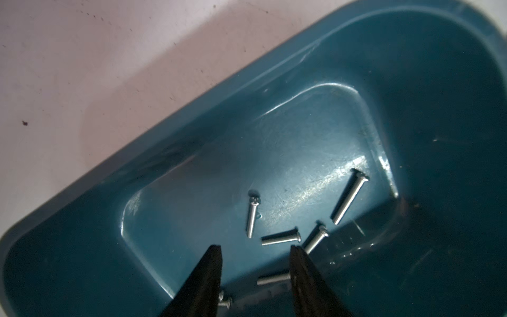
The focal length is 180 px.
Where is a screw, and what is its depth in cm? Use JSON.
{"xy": [361, 178], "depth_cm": 13.2}
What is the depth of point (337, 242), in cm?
14.8
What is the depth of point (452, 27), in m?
0.058
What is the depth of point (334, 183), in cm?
13.6
